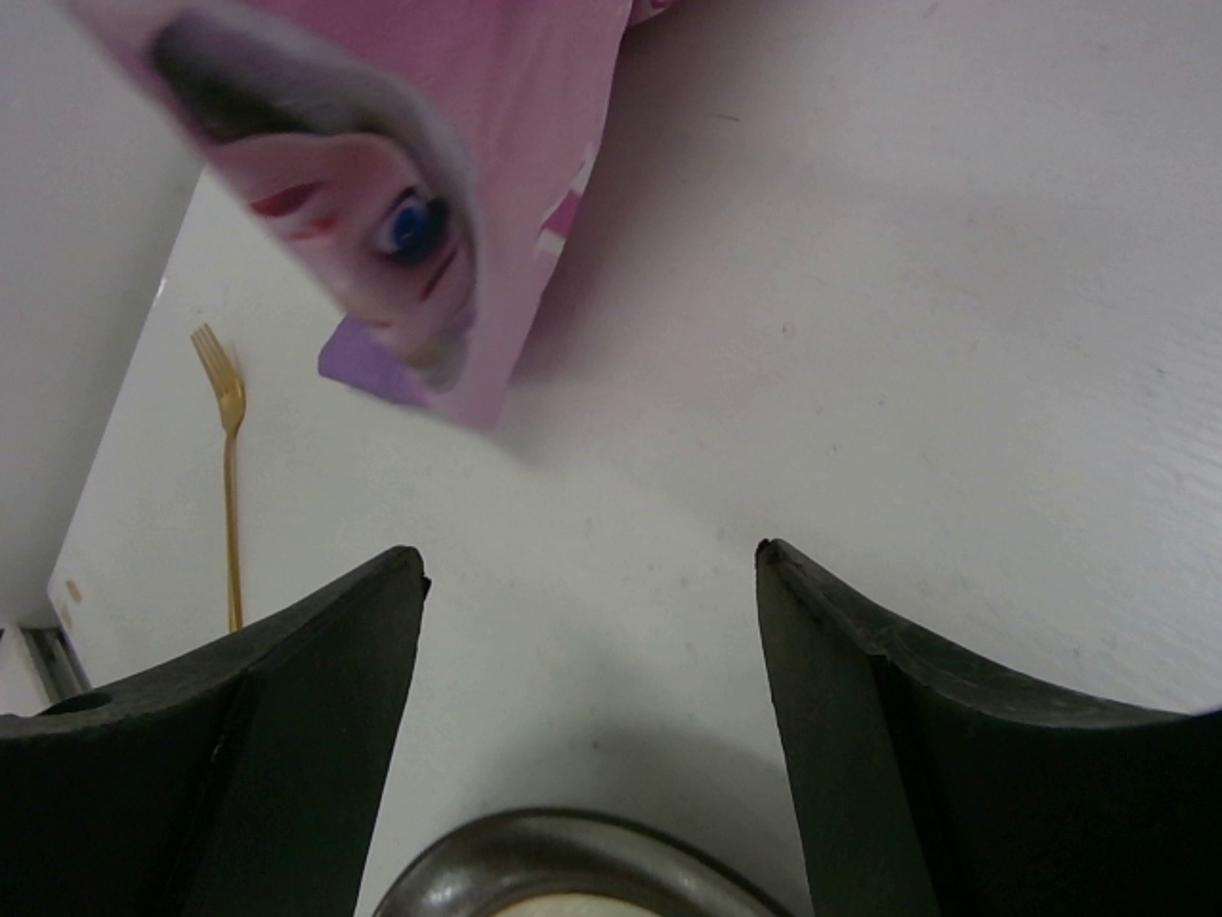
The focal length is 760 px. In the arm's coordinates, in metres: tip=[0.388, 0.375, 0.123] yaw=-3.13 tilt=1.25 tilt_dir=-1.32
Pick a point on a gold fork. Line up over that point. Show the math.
Gold fork: at (222, 373)
Going straight down, the gripper lands at: (758, 597)
Offset right in the picture ≈ -0.319 m
Offset up in the picture ≈ 0.152 m
Picture right, in the arm's axes = (cos(yaw), sin(yaw)) = (cos(-3.13), sin(-3.13)) = (-1.000, -0.012)
Picture up, in the arm's axes = (-sin(yaw), cos(yaw)) = (0.012, -1.000)
Move = offset right × picture right + offset up × picture up = -0.319 × (-1.000, -0.012) + 0.152 × (0.012, -1.000) = (0.321, -0.148) m
Goal = tip + move = (0.388, 0.375) + (0.321, -0.148) = (0.709, 0.227) m
Length of the move = √(0.321² + (-0.148)²) = 0.353 m
Lined up before the move (within 0.02 m)? 0.353 ≥ 0.02, so no
